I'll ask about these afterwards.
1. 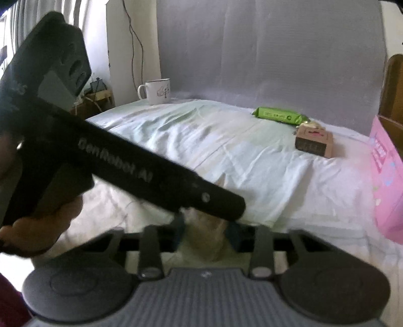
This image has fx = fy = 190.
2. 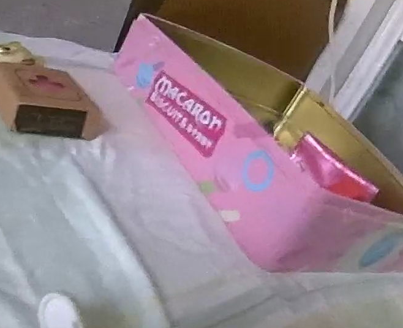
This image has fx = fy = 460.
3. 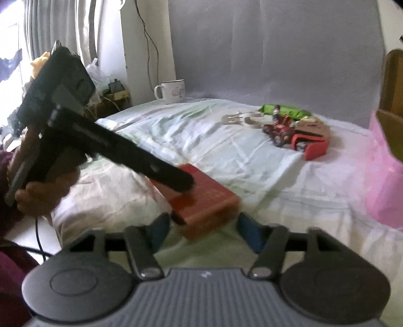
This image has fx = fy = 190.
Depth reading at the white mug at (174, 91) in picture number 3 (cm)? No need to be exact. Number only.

61

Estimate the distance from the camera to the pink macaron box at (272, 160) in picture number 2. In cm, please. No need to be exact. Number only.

30

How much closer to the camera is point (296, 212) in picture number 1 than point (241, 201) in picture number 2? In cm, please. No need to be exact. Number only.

16

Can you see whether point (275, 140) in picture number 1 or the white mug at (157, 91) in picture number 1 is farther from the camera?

white mug at (157, 91) in picture number 1

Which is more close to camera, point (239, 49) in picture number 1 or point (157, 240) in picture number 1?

point (157, 240) in picture number 1

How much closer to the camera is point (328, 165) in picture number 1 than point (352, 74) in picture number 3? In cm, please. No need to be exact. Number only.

8

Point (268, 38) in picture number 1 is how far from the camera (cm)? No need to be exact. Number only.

38

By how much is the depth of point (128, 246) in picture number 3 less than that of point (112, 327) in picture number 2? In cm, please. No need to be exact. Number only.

11

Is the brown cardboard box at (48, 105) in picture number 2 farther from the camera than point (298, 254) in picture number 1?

yes

